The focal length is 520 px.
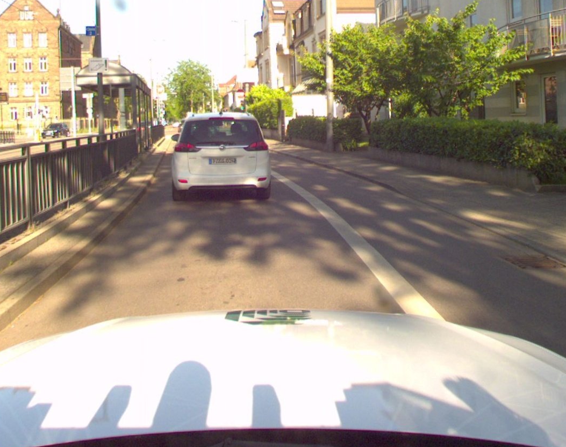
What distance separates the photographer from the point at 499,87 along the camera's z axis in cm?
1441

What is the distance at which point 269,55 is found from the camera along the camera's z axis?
51.5 m

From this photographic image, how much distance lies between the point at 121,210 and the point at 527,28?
11.8 m

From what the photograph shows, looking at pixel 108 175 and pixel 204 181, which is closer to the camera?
pixel 204 181

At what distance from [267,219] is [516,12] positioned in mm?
13628

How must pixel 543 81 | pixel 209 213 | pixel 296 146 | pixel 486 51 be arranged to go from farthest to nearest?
pixel 296 146
pixel 543 81
pixel 486 51
pixel 209 213

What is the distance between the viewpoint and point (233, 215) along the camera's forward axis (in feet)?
27.1

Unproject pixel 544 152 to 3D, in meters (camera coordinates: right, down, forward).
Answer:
(4.54, -1.25, 9.26)

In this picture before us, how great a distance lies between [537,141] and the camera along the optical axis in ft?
31.3

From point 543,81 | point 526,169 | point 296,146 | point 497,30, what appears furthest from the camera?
point 296,146

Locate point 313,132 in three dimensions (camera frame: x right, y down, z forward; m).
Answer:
(1.31, -4.01, 23.08)

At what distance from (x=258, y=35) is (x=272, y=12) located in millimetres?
8068

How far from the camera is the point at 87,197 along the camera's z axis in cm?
828

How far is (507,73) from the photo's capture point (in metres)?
13.9

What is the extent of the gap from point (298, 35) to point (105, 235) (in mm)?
43062

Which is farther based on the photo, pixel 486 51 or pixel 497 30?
pixel 497 30

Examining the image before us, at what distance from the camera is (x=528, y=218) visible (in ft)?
24.8

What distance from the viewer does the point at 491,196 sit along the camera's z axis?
9.25m

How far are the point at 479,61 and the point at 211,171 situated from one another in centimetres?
905

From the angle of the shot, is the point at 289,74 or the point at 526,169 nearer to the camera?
the point at 526,169

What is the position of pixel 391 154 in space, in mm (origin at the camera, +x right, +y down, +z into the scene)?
(3101, -1972, 15108)

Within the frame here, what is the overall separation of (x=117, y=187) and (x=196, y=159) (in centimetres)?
235

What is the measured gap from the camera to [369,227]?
7305mm
